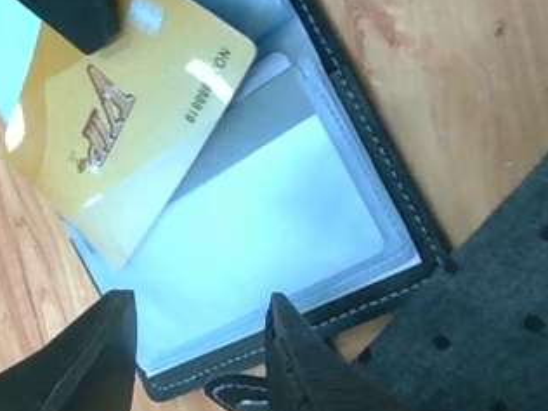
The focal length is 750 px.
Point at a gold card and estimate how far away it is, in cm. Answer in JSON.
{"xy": [120, 106], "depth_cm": 19.3}
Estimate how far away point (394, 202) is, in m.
0.17
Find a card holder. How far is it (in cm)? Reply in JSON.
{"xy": [293, 215], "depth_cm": 18.6}
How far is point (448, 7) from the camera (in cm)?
16.6
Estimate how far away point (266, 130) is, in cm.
18.4
